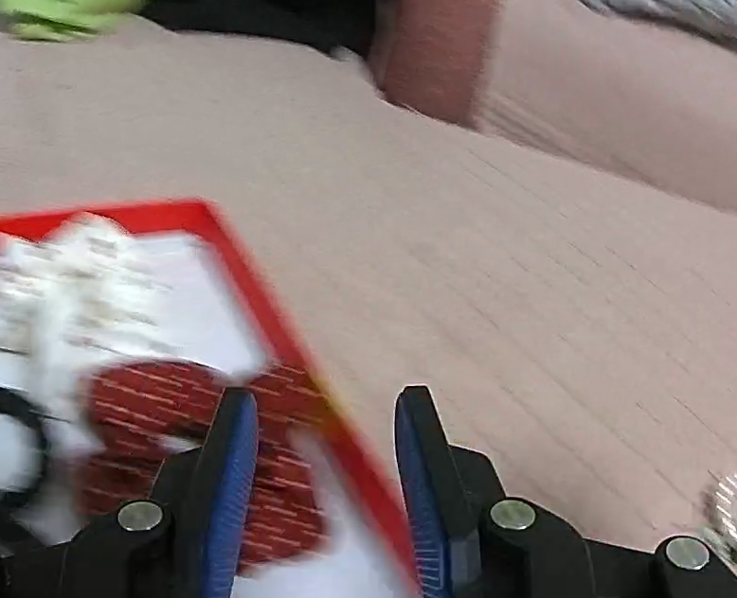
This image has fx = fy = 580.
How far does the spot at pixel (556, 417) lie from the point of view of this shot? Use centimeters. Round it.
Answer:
About 29 centimeters
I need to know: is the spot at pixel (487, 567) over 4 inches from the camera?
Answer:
No
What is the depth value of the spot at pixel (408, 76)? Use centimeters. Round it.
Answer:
About 58 centimeters
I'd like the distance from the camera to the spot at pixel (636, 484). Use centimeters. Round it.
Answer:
About 27 centimeters
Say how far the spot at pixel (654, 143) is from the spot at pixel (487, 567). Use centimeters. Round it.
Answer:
About 65 centimeters
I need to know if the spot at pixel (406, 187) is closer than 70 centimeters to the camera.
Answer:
Yes
